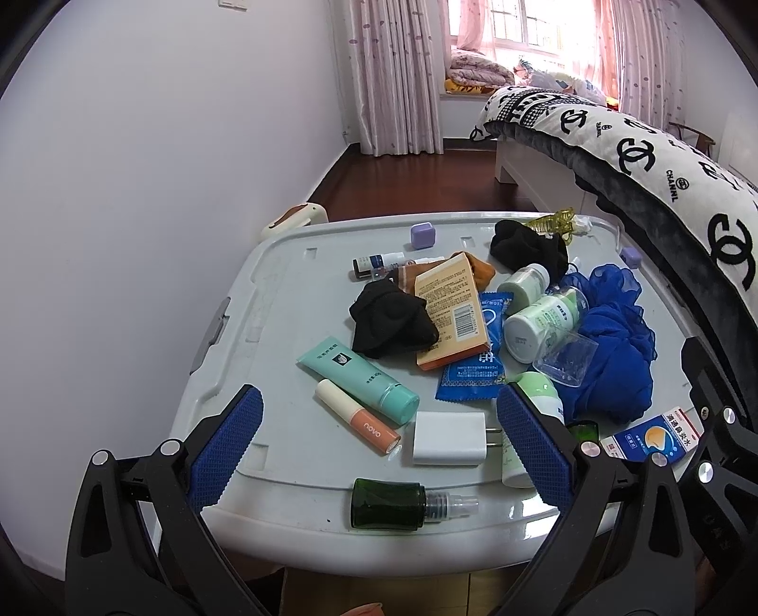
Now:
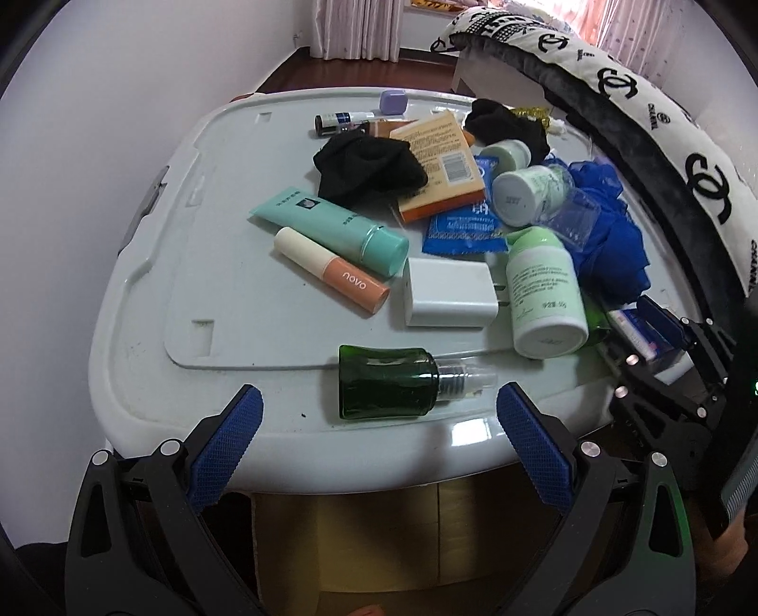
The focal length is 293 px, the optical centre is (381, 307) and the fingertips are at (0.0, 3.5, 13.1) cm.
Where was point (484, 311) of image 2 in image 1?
[474, 455]
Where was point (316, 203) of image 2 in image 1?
[348, 359]
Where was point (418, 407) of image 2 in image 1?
[410, 525]
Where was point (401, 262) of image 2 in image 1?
[412, 413]
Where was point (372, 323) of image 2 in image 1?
[386, 460]
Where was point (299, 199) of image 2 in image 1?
[335, 353]
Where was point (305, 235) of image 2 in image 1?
[339, 387]
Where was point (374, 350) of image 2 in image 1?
[382, 482]
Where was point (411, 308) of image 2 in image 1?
[413, 454]
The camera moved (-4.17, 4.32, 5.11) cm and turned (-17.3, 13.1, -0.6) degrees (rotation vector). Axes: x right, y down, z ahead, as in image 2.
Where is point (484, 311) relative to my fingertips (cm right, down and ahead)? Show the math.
Same point in image 1: (474, 455)
Lens distortion: too large to triangulate
Depth: about 16.4 cm
Right of the camera: about 6.1 cm
Down from the camera: about 0.2 cm
Offset = (right, down, depth) - fingertips = (6.1, 0.2, 16.4) - (0.0, 3.5, 13.1) = (6.1, -3.3, 3.3) cm
Is that point where the fingertips would close? no
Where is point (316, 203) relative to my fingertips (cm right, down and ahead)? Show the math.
Same point in image 1: (348, 359)
Lens distortion: too large to triangulate
Depth: about 19.8 cm
Right of the camera: about -4.6 cm
Down from the camera: about -7.5 cm
Offset = (right, down, depth) - fingertips = (-4.6, -7.5, 19.8) - (0.0, 3.5, 13.1) = (-4.6, -11.0, 6.7) cm
Is that point where the fingertips would close? no
